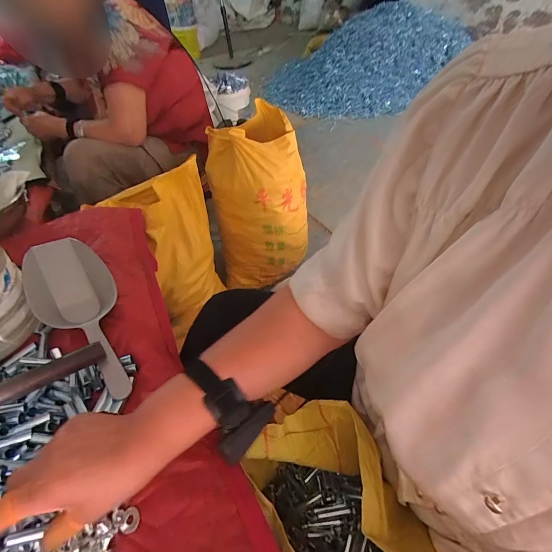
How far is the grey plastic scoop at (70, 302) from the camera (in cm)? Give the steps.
Opposite edges: (22, 265), (131, 381)
Actual size: about 22.8 cm
Apparent size = sqrt((131 - 22)^2 + (381 - 265)^2) = 159 px
Focal length: about 320 px
Distance from the camera = focal length * actual size / apparent size = 320 * 22.8 / 159 = 45.9 cm
